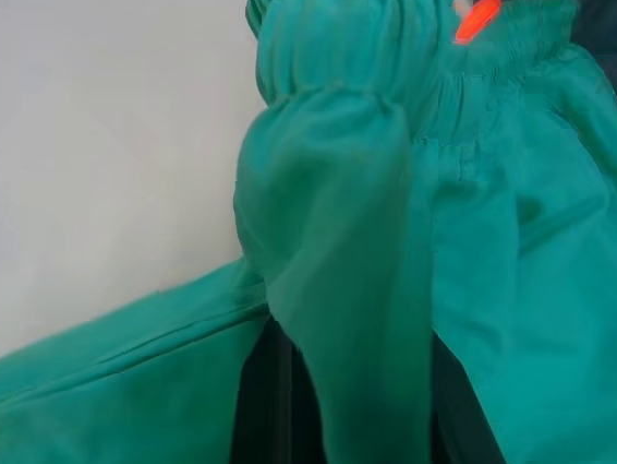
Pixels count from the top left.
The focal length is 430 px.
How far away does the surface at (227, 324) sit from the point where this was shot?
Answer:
0.094 meters.
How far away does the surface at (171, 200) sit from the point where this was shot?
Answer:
0.218 meters.
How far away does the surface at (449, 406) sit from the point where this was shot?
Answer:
0.065 meters.
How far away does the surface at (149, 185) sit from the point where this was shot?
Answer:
0.225 meters.
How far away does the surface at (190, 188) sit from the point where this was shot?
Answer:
0.222 meters.
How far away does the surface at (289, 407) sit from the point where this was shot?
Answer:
0.061 meters.
